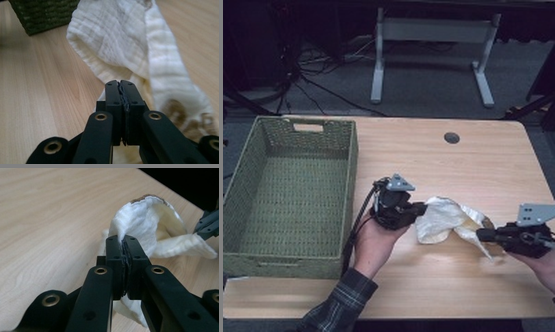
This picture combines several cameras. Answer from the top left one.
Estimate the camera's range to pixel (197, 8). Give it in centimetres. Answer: 34.4 cm
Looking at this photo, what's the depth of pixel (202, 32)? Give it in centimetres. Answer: 28.5 cm
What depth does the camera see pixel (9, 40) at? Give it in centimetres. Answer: 30.8 cm
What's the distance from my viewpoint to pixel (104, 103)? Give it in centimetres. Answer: 8.7 cm
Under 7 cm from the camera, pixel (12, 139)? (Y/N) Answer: N
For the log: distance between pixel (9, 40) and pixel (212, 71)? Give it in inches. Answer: 15.0 in
